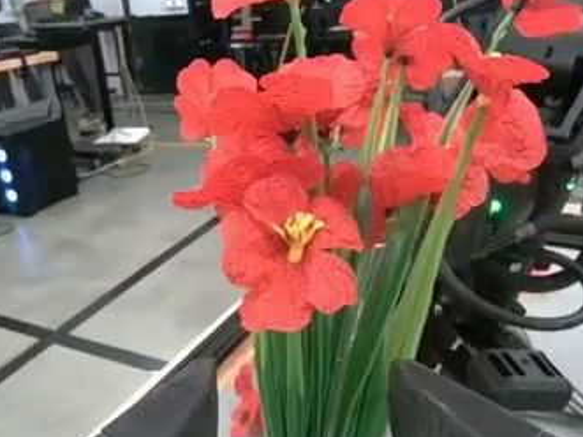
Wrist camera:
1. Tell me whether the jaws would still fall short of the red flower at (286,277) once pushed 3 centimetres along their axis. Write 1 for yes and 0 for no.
0
